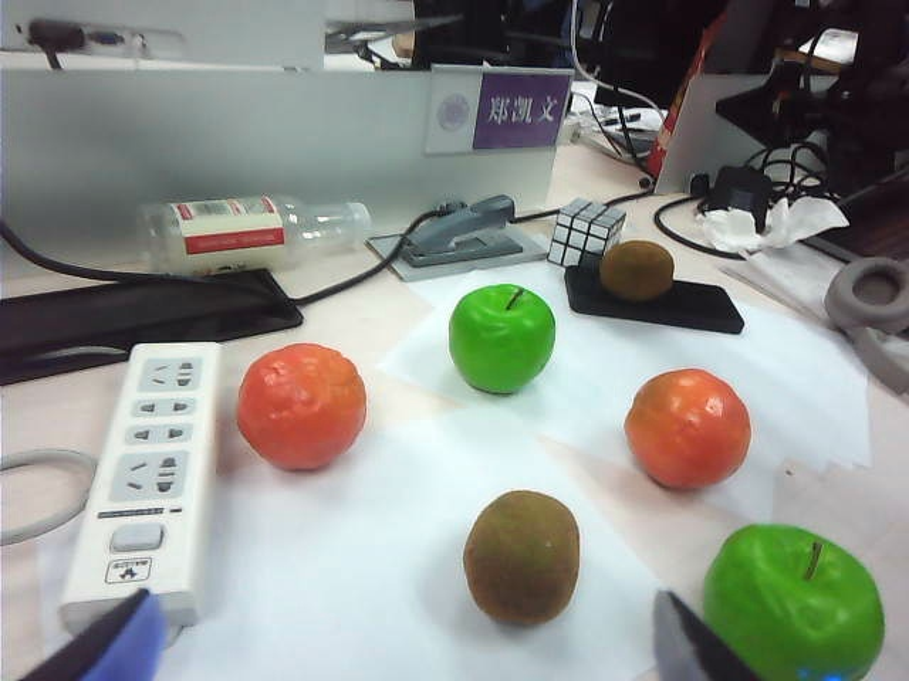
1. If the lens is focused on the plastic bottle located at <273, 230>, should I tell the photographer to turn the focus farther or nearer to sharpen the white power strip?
nearer
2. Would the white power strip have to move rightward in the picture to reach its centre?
yes
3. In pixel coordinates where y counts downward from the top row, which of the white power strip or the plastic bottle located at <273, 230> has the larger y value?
the white power strip
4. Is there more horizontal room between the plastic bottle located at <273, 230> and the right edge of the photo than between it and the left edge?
yes
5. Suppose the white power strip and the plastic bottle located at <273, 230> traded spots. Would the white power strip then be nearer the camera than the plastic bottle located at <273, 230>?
no
